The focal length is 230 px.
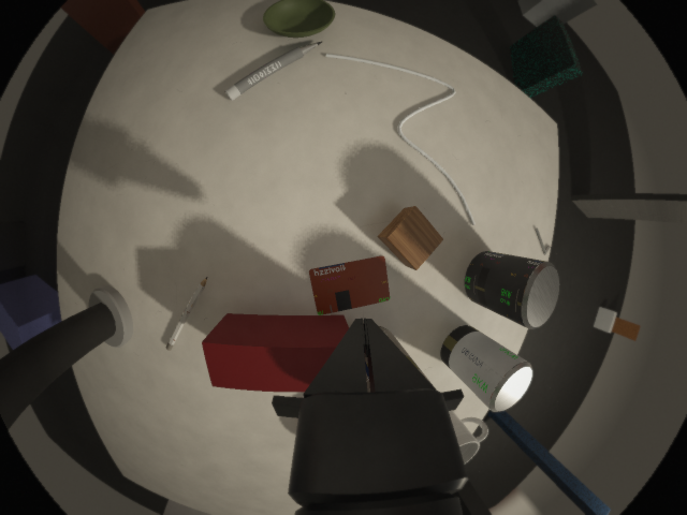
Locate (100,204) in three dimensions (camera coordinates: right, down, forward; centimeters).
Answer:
(-34.2, -7.5, 19.6)

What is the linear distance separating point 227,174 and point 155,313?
0.201m

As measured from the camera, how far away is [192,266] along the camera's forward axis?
0.232 meters

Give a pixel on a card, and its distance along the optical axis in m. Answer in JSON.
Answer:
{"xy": [350, 284], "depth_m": 0.259}

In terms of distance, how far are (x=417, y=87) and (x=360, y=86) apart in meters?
0.078

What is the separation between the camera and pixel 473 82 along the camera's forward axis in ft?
0.818

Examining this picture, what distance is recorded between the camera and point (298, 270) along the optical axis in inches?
9.85

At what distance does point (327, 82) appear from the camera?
0.740 feet

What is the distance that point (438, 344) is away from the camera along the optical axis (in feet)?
0.950

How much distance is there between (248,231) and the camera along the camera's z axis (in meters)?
0.237

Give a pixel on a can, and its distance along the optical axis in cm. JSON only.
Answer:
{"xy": [486, 367], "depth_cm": 19.9}

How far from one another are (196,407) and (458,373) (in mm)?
370

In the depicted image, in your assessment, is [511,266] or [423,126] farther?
[423,126]

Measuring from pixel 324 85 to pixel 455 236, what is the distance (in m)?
0.246

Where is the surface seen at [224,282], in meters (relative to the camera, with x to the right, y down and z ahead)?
(-0.133, 0.028, 0.240)

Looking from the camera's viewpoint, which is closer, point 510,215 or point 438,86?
point 438,86

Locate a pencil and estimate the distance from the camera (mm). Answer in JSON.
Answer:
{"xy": [186, 313], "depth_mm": 229}

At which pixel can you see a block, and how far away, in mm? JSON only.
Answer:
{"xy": [271, 350], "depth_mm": 180}

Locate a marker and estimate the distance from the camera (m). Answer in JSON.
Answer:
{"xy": [267, 70], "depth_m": 0.200}

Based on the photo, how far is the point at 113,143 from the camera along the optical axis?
0.187 meters

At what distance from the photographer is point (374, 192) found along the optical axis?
0.251 metres
